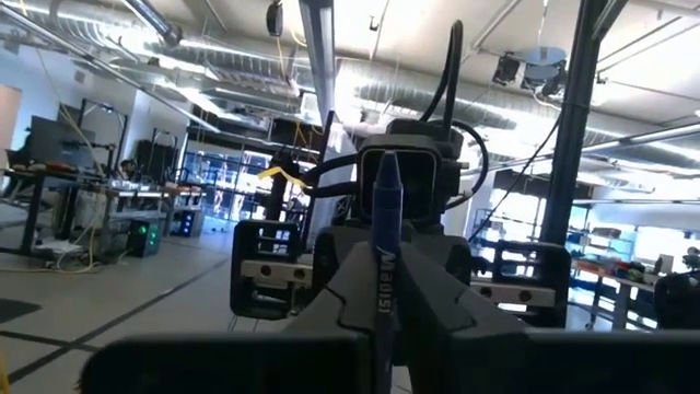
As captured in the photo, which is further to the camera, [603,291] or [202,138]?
[202,138]

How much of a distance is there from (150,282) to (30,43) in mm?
3291

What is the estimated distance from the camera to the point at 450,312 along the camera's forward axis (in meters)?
0.065

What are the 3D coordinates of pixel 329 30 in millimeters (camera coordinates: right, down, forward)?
(-170, -1256, 2602)

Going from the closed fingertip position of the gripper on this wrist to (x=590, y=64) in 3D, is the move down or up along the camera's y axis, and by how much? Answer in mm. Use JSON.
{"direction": "up", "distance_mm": 266}

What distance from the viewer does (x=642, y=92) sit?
141.17 inches

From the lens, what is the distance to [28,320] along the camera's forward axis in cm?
255.0

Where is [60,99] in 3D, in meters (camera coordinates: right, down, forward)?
(-3.726, -1.293, 4.465)

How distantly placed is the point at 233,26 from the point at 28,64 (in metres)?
2.592

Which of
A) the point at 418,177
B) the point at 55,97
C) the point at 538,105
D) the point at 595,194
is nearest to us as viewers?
the point at 418,177

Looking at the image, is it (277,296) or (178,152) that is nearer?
(277,296)

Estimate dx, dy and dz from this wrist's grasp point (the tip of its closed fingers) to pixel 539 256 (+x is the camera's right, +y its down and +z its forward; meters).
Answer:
(0.090, 0.011, 0.079)

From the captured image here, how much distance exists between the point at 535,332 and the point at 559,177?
0.691 m

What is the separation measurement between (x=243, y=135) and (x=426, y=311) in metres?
6.047

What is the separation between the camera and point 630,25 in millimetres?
2842

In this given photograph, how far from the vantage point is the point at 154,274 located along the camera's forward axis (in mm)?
4093

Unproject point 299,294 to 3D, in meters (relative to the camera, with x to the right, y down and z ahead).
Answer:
(-0.032, 0.056, 0.209)

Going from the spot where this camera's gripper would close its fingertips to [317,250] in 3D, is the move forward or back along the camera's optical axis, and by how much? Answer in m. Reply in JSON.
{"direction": "forward", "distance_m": 0.074}

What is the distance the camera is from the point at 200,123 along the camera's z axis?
5.579 meters

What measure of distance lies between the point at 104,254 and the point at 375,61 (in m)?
3.934

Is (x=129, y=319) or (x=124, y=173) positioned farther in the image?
(x=124, y=173)

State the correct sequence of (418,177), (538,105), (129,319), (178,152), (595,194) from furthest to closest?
(178,152) → (595,194) → (538,105) → (129,319) → (418,177)

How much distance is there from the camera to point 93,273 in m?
3.746

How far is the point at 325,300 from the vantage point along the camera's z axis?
70mm

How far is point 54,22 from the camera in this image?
411.6cm

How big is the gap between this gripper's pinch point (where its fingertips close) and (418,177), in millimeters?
106

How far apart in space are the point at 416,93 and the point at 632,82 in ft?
7.041
